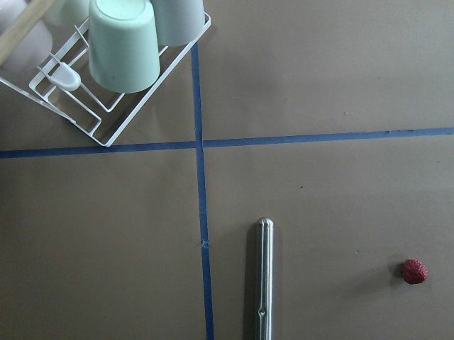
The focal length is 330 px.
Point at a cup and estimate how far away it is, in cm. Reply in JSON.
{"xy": [123, 53], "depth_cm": 31.5}
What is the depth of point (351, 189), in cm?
45.1
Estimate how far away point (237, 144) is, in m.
0.449
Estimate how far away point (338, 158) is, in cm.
45.4
